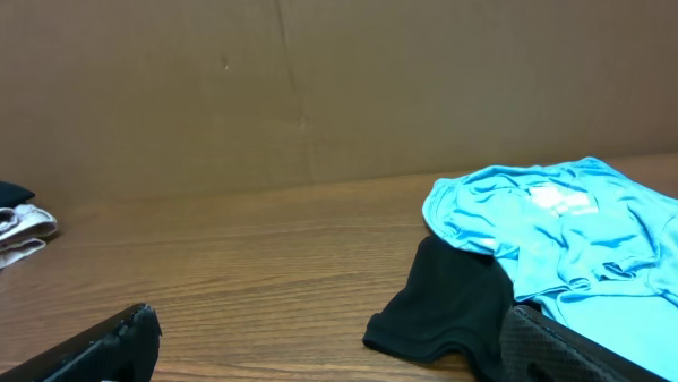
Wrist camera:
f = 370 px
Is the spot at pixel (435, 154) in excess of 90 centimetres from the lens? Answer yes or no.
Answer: no
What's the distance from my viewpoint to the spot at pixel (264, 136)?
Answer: 61.8 centimetres
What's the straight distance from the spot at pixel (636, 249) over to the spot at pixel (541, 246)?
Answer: 7.7 centimetres
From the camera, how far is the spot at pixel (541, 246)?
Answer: 36.9 centimetres
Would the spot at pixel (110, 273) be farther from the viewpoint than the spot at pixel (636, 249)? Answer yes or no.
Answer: yes
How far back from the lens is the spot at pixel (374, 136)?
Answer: 60.5 centimetres
